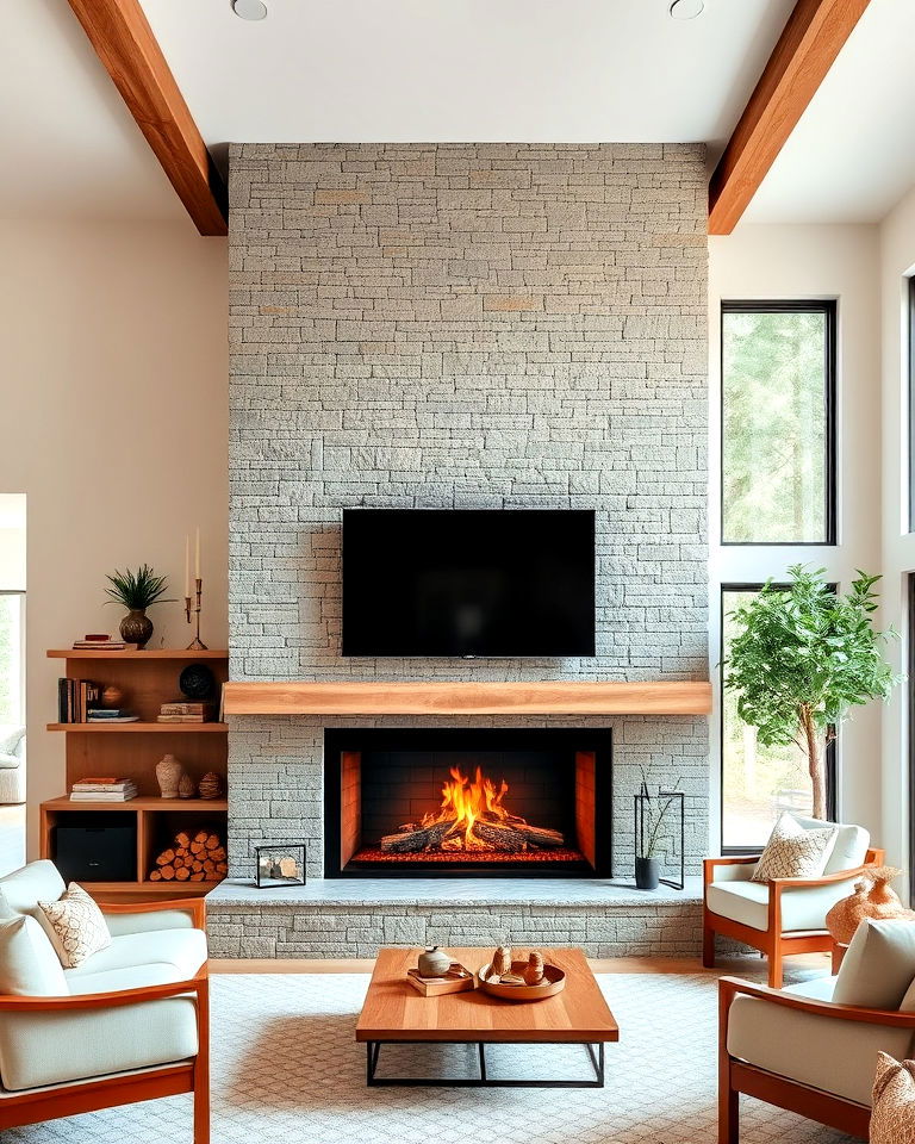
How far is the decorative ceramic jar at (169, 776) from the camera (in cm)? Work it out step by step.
Edge pixels: (169, 754), (169, 799)
Actual size: about 24.2 cm
Size in pixels = 799 - 754 = 45 px
Focal length: about 1090 px
Distance = focal length * actual size / size in pixels = 1090 * 24.2 / 45 = 586.2 cm
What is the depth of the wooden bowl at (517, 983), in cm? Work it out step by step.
Edge pixels: (477, 982), (565, 982)
Actual size: about 30.0 cm
Size in pixels = 565 - 477 = 88 px
Distance = focal length * actual size / size in pixels = 1090 * 30.0 / 88 = 371.6 cm
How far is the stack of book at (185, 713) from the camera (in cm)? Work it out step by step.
Edge pixels: (158, 714), (214, 713)
Actual size: about 30.4 cm
Size in pixels = sqrt((214 - 158)^2 + (714 - 713)^2) = 56 px
Distance = focal length * actual size / size in pixels = 1090 * 30.4 / 56 = 591.7 cm
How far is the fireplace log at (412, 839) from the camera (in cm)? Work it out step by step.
Edge pixels: (380, 840), (450, 834)
Actual size: about 37.0 cm
Size in pixels = sqrt((450 - 380)^2 + (840 - 834)^2) = 70 px
Distance = focal length * actual size / size in pixels = 1090 * 37.0 / 70 = 576.1 cm
